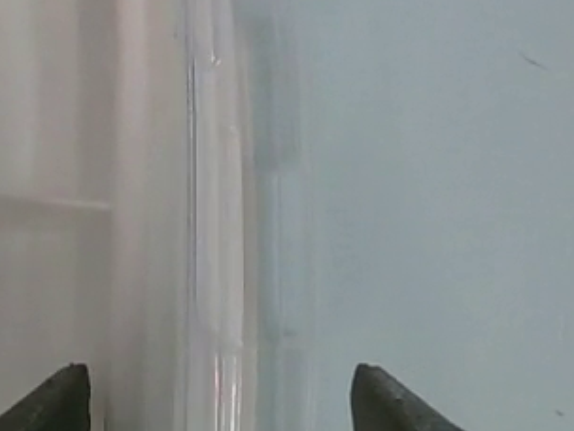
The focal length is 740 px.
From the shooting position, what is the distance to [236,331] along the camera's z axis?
13.33 inches

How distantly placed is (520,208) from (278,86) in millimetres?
127

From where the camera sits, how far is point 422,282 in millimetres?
345

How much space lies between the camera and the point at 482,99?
359 millimetres

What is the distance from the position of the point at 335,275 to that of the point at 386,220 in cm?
3.5

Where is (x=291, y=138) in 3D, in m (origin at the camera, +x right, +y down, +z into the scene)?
(0.002, -0.036, 0.359)

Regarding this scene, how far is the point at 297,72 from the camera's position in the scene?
365 millimetres

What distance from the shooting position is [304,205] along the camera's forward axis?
35.3 centimetres

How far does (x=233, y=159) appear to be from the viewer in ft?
1.151

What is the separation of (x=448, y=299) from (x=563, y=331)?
53mm

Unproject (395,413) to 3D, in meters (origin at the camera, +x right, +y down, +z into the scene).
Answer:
(0.017, 0.032, 0.117)

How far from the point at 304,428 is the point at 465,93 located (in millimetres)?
173

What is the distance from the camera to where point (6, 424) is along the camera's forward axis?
0.355ft

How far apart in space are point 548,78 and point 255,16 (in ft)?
0.462

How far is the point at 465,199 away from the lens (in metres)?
0.351

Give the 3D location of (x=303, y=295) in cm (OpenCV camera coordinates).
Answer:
(0.7, 3.8, 34.6)

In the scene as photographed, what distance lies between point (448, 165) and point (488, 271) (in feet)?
0.172

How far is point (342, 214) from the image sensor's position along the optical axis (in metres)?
0.352
